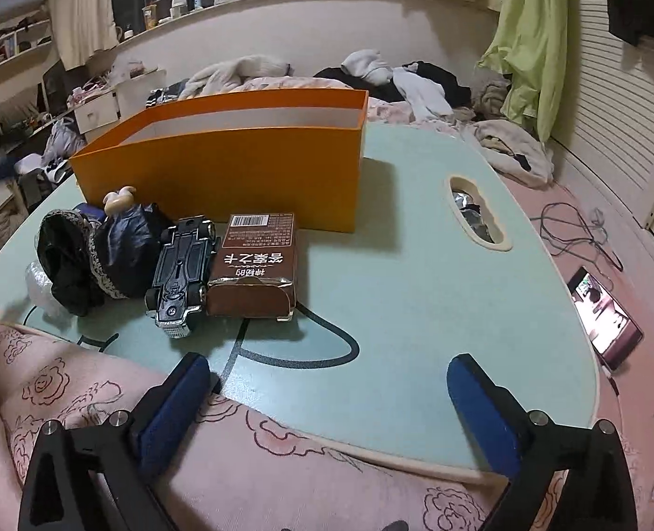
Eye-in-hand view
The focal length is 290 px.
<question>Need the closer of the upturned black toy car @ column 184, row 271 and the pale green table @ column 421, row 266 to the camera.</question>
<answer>The upturned black toy car.</answer>
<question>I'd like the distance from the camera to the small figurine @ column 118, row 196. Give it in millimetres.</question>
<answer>149 millimetres.</answer>
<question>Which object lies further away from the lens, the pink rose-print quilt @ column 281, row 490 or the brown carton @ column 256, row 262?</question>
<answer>The brown carton.</answer>
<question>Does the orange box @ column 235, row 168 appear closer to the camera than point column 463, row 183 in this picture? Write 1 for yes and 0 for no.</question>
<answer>1</answer>
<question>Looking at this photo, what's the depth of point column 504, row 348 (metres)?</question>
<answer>0.116 metres.</answer>
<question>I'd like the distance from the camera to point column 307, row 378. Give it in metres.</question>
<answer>0.111 metres.</answer>
